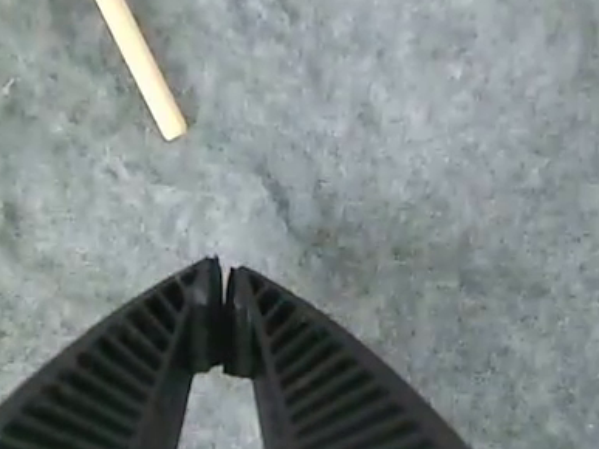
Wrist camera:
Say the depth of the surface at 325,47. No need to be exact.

16 cm

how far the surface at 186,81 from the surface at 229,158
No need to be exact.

2 cm

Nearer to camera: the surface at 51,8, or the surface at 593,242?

The surface at 51,8

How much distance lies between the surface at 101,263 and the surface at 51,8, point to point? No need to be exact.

6 cm

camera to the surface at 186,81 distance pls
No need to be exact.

15 cm

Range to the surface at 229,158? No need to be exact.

16 cm

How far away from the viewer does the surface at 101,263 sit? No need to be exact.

16 cm

